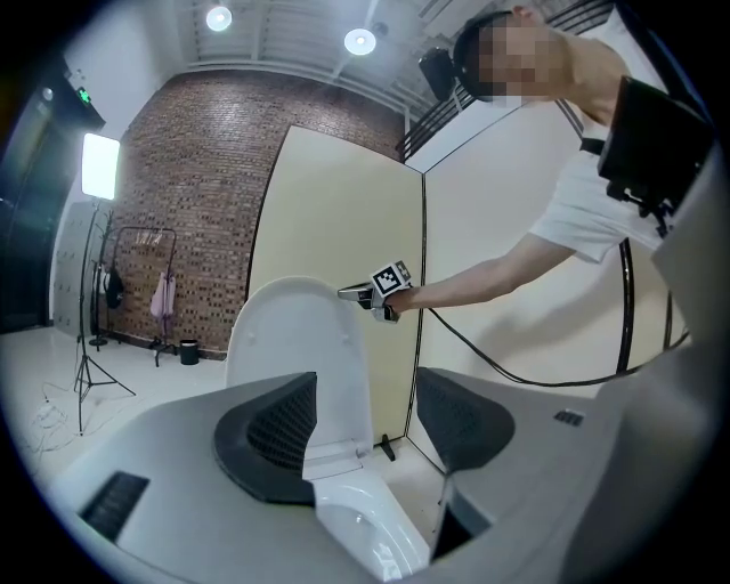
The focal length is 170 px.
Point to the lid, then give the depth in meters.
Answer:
[290, 331], 0.411 meters

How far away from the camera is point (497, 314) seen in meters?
0.55

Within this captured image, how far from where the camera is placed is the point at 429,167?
179.2 centimetres

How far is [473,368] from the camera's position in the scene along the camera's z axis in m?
0.61

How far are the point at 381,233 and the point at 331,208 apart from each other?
0.28 metres

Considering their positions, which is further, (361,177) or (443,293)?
(361,177)

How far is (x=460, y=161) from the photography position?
72.1 cm

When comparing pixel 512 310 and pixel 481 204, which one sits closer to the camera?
pixel 512 310

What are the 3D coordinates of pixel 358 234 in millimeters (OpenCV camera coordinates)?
(-46, -260, 808)

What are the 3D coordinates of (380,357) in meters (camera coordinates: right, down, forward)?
(0.063, 0.357, 0.845)

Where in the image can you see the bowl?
(365,525)

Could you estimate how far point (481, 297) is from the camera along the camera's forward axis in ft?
1.15

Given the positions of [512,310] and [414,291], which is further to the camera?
[512,310]

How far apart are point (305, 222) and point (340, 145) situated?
0.51 meters

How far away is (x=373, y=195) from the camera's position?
84.5 cm

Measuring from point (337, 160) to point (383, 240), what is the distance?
491 millimetres

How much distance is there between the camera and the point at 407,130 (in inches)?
110.23

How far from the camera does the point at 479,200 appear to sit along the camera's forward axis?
63.5cm

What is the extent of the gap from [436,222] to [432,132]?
7.646 ft
